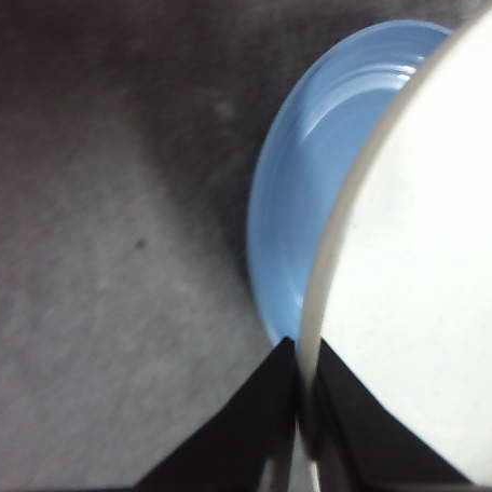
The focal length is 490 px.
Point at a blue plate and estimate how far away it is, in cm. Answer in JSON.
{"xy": [323, 124], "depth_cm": 23.7}
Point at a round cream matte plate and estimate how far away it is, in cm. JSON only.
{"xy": [474, 289], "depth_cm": 18.0}
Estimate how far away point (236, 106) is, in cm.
22.5
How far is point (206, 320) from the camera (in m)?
0.231
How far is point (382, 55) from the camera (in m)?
0.242
